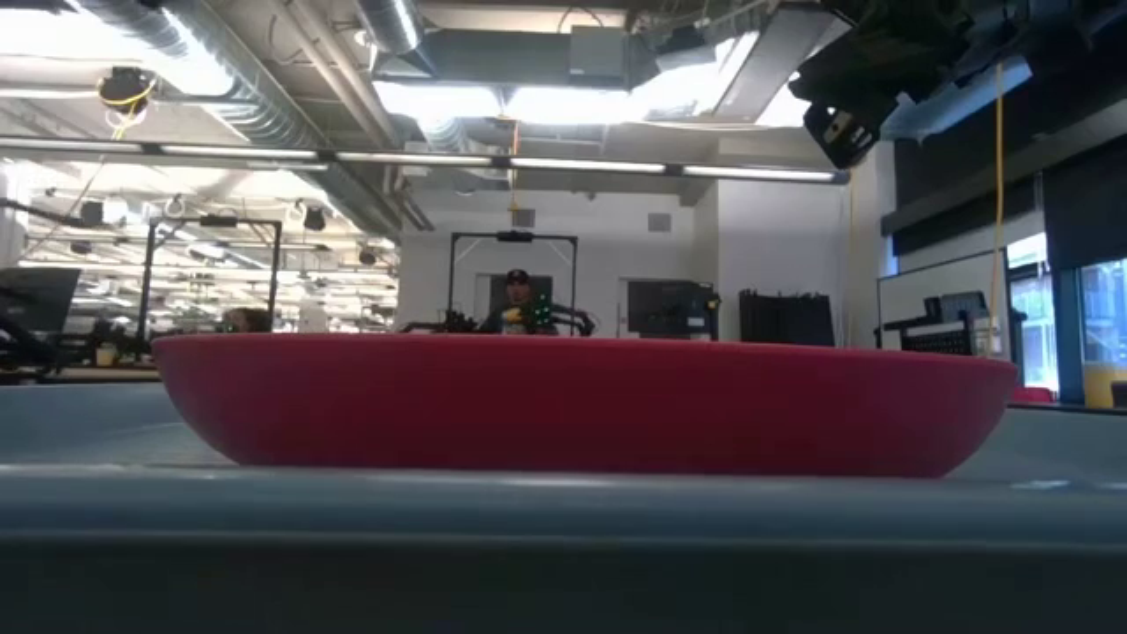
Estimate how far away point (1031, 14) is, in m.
0.359
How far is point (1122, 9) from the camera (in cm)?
38.5
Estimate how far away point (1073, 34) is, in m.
0.378
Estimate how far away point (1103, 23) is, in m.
0.400
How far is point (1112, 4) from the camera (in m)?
0.378
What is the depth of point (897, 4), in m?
0.335
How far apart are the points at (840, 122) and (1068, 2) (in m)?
0.144
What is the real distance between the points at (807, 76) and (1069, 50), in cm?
20.6
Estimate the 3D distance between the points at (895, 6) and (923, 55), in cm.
3.6
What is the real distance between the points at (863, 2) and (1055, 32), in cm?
12.8
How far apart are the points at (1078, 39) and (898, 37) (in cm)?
14.7
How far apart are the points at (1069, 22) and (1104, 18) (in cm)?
4.3
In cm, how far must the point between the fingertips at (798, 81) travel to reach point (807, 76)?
0.9
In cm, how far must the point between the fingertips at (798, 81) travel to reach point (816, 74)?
1.2
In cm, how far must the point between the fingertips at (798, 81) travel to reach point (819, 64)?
1.4
